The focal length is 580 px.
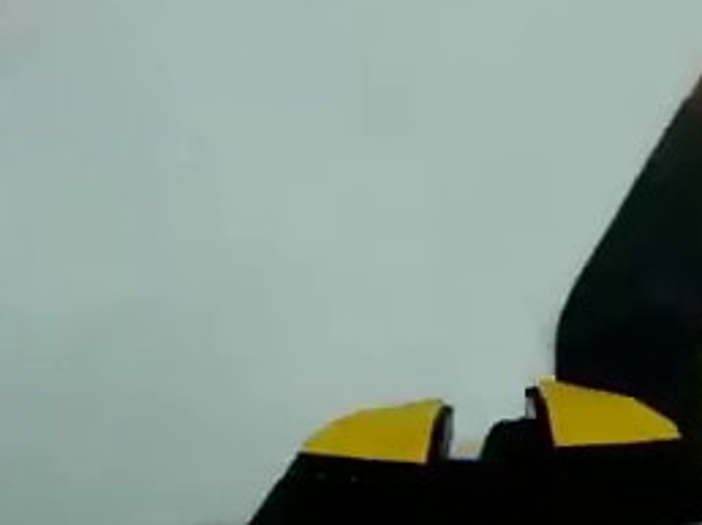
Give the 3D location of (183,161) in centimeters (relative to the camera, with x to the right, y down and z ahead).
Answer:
(-6.5, -3.6, 21.5)

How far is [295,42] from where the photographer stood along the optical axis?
0.232 metres

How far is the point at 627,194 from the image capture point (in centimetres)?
16.1

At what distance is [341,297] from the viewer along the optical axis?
173 mm

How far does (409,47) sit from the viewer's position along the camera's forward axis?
0.702 ft

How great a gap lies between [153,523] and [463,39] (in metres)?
0.204

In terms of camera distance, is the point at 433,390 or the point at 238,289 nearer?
the point at 433,390

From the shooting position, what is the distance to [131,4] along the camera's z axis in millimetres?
285

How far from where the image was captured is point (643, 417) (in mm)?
94

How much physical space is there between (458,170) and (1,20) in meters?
0.348

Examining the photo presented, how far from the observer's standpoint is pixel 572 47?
0.639ft

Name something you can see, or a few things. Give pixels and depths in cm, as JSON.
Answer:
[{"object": "table", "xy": [325, 28], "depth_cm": 23.1}]

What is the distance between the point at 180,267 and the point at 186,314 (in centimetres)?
1.8

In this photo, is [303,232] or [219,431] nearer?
[219,431]

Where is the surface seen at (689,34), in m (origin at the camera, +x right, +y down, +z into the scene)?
(0.131, -0.086, 0.183)

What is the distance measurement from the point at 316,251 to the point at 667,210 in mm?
108

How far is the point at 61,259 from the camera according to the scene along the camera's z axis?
0.209 meters

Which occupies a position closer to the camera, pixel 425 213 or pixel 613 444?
pixel 613 444
